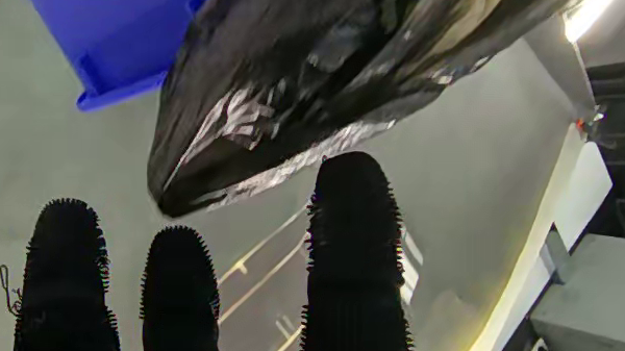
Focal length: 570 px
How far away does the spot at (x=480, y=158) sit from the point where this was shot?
117.0 cm.
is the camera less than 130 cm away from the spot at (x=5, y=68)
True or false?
True.
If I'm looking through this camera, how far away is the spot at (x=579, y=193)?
293.5 cm.
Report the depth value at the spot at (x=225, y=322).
71.0 cm.
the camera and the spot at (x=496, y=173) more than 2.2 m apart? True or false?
False.
